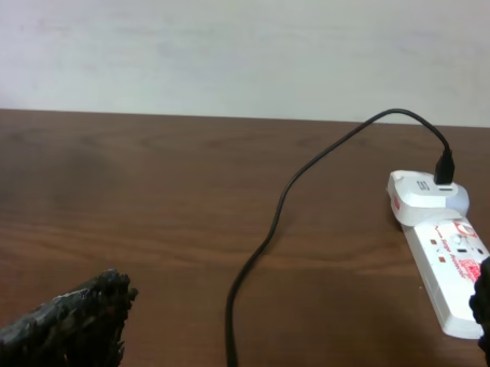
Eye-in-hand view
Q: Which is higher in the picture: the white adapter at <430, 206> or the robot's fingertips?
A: The white adapter at <430, 206>
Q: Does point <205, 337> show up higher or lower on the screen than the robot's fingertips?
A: Lower
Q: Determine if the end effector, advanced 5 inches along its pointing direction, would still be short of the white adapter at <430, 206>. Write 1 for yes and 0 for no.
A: 1
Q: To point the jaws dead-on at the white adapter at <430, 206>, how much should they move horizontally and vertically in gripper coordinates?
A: Right: 12.9 centimeters, down: 9.5 centimeters
